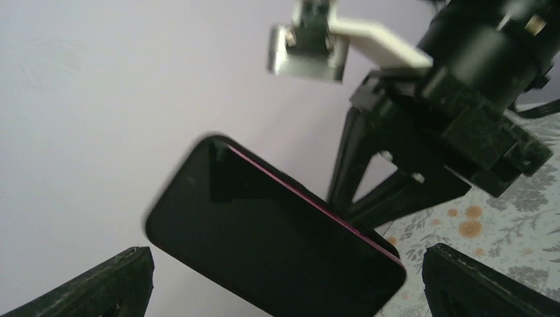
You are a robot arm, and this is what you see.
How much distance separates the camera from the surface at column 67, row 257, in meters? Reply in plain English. The distance between the lens and the surface at column 67, row 257 is 0.404 meters.
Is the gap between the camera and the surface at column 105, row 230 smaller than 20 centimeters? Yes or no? No
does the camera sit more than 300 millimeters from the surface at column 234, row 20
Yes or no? Yes
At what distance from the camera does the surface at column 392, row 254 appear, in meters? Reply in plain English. Relative to the camera, the surface at column 392, row 254 sits at a depth of 0.179 meters.
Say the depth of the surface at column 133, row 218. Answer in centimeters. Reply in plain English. The surface at column 133, row 218 is at a depth of 43.7 centimeters.
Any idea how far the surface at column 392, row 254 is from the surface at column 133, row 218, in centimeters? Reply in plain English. Straight-line distance, the surface at column 392, row 254 to the surface at column 133, row 218: 39.6 centimeters.
